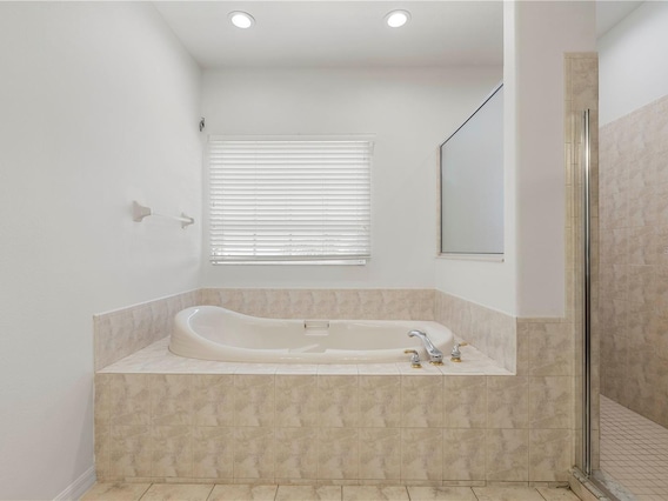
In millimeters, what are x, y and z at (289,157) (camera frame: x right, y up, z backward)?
(-337, 709, -2748)

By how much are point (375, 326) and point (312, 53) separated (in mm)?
1959

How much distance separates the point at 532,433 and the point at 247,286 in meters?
1.99

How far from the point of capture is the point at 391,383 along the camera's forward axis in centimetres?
157

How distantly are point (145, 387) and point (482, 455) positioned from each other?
4.89 ft

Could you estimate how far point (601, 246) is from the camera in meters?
1.71

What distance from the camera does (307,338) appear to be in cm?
252

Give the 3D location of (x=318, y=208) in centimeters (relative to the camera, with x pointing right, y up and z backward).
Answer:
(-12, 32, -274)

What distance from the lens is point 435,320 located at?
8.81 ft

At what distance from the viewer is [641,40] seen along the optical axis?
2006 millimetres

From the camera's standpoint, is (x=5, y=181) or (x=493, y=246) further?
(x=493, y=246)

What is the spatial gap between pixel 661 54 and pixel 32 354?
3.04m

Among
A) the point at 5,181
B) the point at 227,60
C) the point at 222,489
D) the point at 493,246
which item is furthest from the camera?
the point at 227,60

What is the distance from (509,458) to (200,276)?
2245mm

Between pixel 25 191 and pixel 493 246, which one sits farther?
pixel 493 246

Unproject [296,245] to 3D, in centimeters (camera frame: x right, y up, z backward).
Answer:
(-28, 4, -274)

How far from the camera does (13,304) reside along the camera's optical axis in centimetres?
116

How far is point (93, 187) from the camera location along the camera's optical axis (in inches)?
61.3

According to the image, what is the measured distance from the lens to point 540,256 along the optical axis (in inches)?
62.7

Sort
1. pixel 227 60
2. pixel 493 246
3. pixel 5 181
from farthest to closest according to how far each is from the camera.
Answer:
pixel 227 60 > pixel 493 246 > pixel 5 181

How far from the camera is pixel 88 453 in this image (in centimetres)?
153

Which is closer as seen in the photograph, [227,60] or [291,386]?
[291,386]

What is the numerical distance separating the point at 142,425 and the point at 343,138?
85.6 inches
